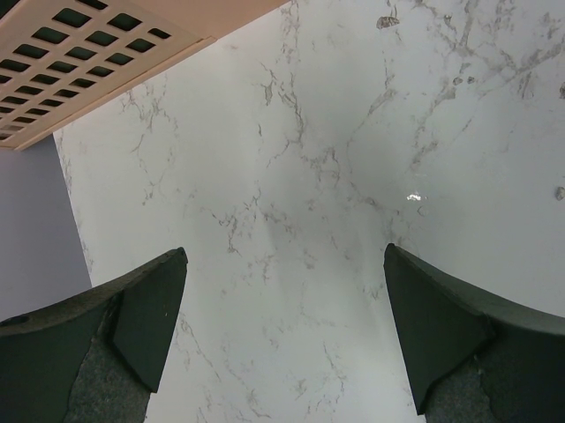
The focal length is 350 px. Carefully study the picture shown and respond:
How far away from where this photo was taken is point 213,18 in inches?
7.56

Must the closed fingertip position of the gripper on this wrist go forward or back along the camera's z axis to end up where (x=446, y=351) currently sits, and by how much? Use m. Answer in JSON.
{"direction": "back", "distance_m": 0.058}

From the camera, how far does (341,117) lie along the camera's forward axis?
183 mm

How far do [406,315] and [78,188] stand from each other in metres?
0.290

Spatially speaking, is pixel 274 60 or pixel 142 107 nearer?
pixel 274 60

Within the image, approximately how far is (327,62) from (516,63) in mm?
87

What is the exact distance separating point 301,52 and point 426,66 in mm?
68

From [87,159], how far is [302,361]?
0.773ft

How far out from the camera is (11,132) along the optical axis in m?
0.296

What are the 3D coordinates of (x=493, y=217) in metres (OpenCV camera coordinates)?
(0.092, 0.002, 0.154)

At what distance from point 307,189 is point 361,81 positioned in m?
0.063

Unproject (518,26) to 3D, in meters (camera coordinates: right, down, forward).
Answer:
(0.097, -0.078, 0.143)

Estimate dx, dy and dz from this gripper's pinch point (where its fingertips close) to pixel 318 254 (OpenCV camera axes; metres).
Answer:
(0.019, 0.005, 0.047)

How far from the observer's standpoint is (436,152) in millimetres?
162

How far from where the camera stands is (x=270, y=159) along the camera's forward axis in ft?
0.673

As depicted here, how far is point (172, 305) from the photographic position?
13.1 centimetres

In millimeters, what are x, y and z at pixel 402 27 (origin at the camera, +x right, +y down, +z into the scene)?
(55, -89, 165)

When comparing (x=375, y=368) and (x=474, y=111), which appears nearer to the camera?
(x=474, y=111)

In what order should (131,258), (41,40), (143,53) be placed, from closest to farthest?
(41,40) → (143,53) → (131,258)

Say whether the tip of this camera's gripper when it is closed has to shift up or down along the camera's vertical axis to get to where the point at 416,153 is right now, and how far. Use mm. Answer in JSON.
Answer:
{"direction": "up", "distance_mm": 47}

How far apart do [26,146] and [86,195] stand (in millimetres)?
98

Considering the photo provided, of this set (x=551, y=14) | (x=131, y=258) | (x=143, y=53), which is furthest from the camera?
(x=131, y=258)

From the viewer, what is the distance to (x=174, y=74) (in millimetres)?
235

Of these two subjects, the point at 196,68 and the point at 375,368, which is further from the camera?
the point at 196,68

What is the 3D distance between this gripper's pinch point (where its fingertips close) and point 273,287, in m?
0.069

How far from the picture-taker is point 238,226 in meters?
0.220

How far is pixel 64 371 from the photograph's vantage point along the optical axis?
0.224 ft
